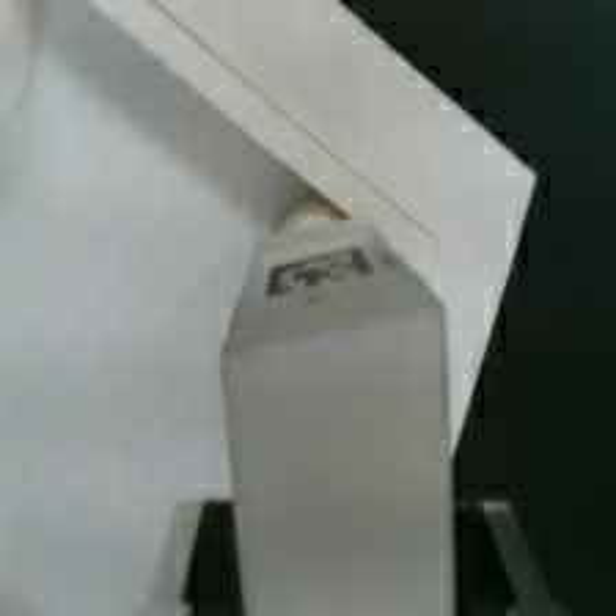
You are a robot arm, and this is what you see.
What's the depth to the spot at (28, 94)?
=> 13.7cm
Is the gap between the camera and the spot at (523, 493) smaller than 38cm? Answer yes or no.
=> yes
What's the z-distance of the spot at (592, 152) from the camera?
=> 14.4cm
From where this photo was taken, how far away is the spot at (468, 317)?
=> 12.3cm
